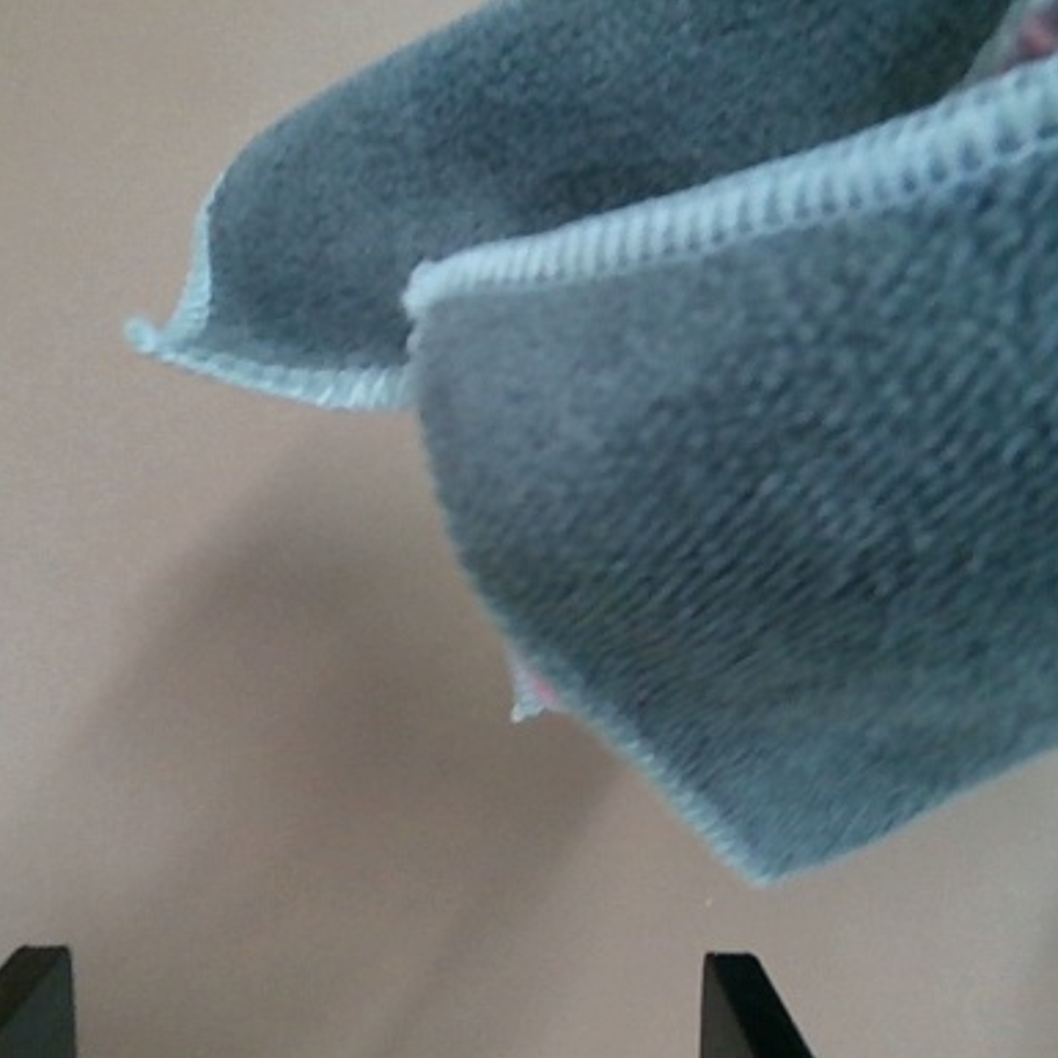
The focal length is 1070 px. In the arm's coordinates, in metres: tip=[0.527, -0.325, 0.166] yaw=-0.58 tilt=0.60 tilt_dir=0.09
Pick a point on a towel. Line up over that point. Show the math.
Towel: pixel (845, 292)
Going straight down, the gripper lands at: (158, 930)
Gap right in the image ≈ 0.008 m
Gap up in the image ≈ 0.071 m
Image right, in the arm's axes = (cos(yaw), sin(yaw)) = (cos(-0.58), sin(-0.58)) = (0.836, -0.548)
Image up, in the arm's axes = (-sin(yaw), cos(yaw)) = (0.548, 0.836)
Move = gap right × image right + gap up × image up = 0.008 × (0.836, -0.548) + 0.071 × (0.548, 0.836) = (0.046, 0.055) m
Target = tip + move = (0.527, -0.325) + (0.046, 0.055) = (0.573, -0.270) m
Length of the move = √(0.046² + 0.055²) = 0.072 m
Lined up to begin with (within 0.02 m)? 0.072 ≥ 0.02, so no
